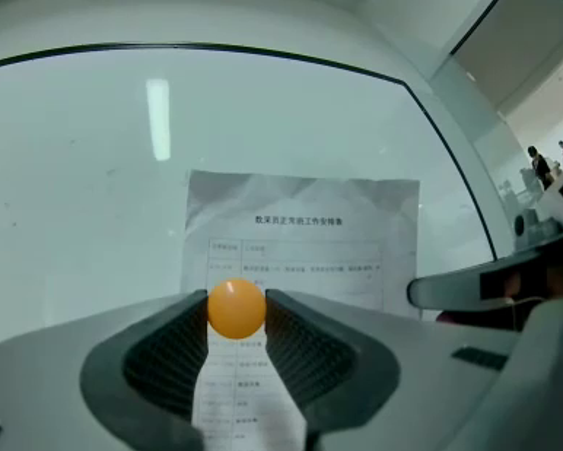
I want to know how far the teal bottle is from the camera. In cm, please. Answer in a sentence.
I can't find the teal bottle in this picture.
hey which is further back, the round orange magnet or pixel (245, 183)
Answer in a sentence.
Pixel (245, 183), it's more distant.
